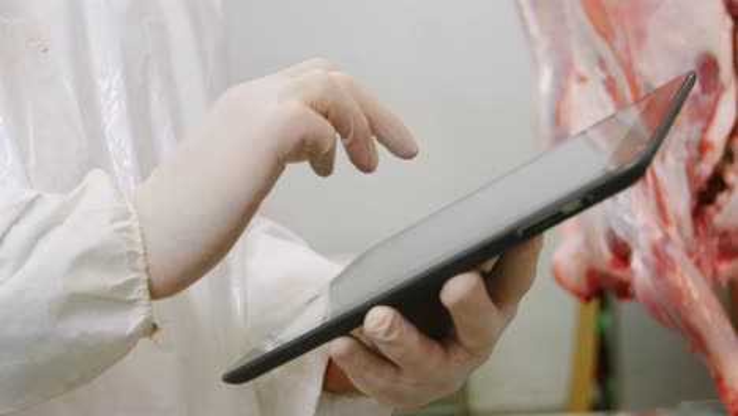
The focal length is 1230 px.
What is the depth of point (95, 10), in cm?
78.9
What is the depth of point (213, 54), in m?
0.842
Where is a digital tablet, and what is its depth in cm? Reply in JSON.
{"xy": [483, 227], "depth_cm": 52.6}
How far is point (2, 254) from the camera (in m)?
0.572
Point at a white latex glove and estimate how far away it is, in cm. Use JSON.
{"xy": [254, 164], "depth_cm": 60.7}
